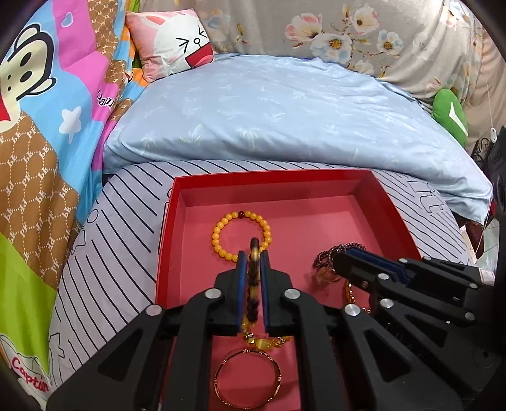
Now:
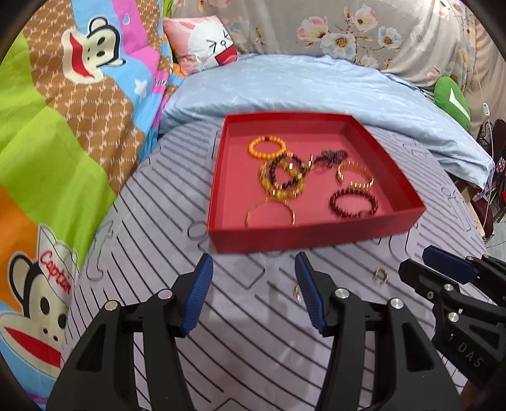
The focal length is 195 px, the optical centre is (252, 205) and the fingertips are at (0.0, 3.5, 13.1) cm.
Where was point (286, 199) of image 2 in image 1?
[270, 349]
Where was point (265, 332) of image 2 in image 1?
out of view
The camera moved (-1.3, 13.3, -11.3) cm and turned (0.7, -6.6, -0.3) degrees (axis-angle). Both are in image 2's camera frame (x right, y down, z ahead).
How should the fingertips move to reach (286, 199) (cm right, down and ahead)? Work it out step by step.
In image 1: (270, 349)
Lens distortion: too large to triangulate
Depth by eye ≈ 24.4 cm
Right of the camera ≈ 4.4 cm
Down from the camera ≈ -0.7 cm
Offset = (right, down, depth) - fingertips = (4.4, -0.7, 24.4) - (0.0, 3.5, 13.1) = (4.4, -4.2, 11.3) cm
Between the fingers? no
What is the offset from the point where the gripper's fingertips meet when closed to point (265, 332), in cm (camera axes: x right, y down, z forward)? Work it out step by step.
In image 1: out of view, so can't triangulate
Depth by eye ≈ 14.9 cm
Right of the camera ≈ 1.1 cm
Down from the camera ≈ 11.5 cm
Offset = (right, down, depth) - fingertips = (1.1, 11.5, 14.9) - (0.0, 3.5, 13.1) = (1.1, 8.0, 1.8) cm
Between the fingers? no
